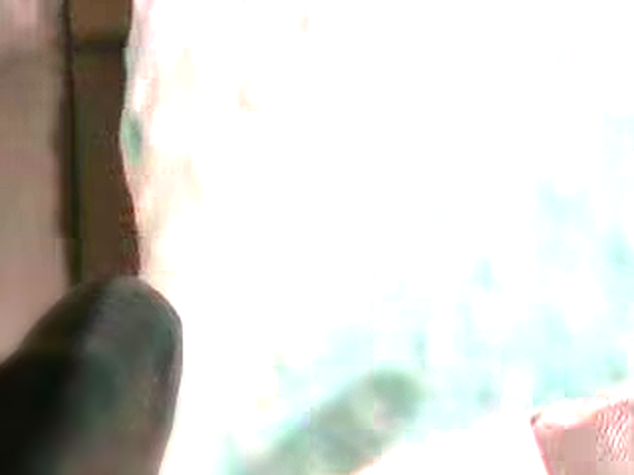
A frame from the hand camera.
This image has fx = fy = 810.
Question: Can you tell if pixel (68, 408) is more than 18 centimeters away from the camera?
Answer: no

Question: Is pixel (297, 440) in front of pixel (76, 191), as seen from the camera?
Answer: yes

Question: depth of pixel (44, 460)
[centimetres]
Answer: 6.8 centimeters

